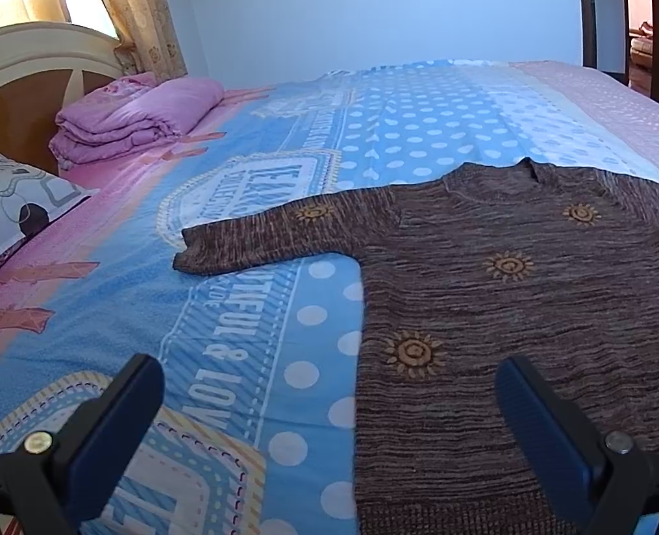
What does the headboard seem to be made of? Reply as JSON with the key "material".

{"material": "wood"}

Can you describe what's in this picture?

A dark long-sleeved top with sun-shaped designs is laid out on a bed with a blue and pink patterned sheet, with gripper fingers in the foreground.

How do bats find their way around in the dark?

Many bats make high-pitched sounds and listen for the echoes.

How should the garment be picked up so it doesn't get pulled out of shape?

Gently, supporting it at both shoulders.

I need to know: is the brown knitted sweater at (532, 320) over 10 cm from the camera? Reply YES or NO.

YES.

